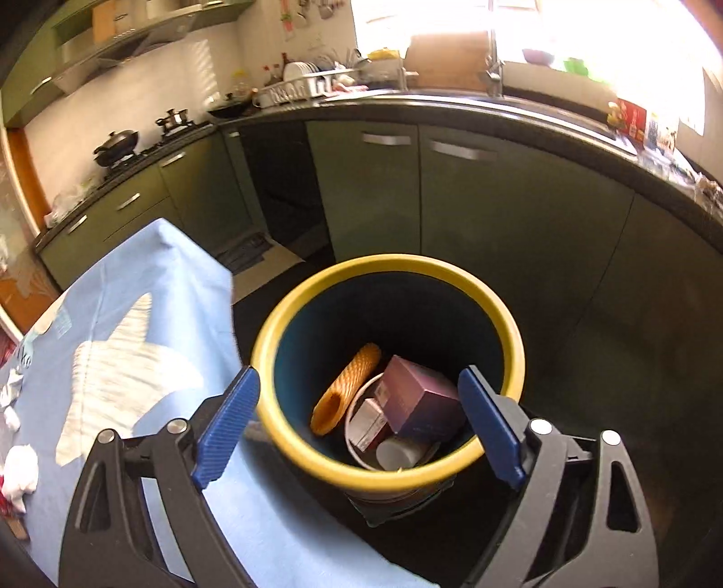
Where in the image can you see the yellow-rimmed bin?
(388, 471)

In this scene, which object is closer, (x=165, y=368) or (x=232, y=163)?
(x=165, y=368)

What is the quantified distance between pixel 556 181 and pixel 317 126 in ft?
1.992

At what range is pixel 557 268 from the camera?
395 millimetres

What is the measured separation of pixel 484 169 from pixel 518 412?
17.59 inches

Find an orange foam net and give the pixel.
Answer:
[345,389]

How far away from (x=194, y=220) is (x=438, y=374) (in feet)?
5.038

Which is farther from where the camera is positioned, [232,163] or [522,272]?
[232,163]

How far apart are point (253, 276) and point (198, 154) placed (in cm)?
75.3

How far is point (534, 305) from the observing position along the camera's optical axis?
477 millimetres

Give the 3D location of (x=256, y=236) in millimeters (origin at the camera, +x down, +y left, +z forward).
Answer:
(-374, 637, 1635)

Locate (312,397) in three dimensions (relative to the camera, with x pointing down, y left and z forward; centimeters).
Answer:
(11.4, 5.2, 29.5)

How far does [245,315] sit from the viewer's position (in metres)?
1.178

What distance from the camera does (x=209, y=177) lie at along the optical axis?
4.191ft

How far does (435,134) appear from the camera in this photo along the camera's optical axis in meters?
0.433

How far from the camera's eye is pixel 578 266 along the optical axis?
357mm

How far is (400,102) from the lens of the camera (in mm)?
453

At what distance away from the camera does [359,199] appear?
723 mm

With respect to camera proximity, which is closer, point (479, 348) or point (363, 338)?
point (479, 348)
